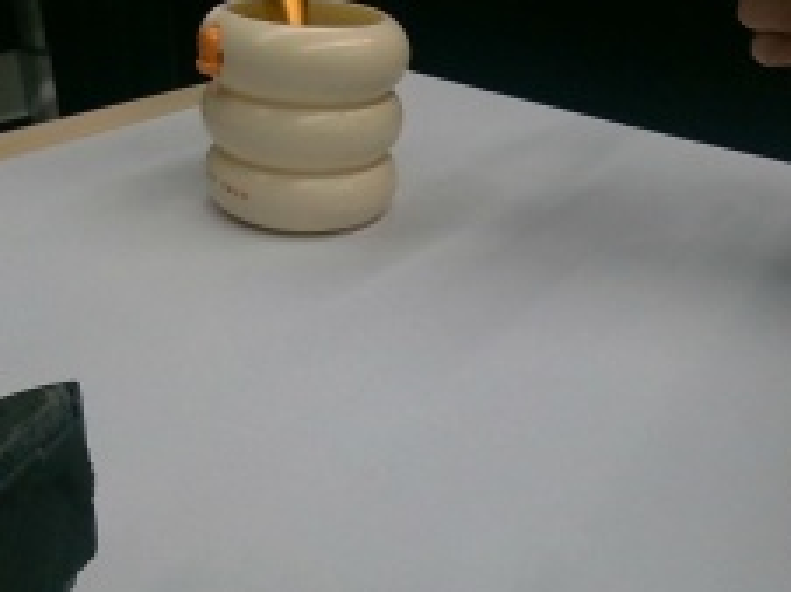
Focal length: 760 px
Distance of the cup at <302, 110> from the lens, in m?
0.352 metres
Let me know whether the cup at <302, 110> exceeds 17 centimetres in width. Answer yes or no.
no
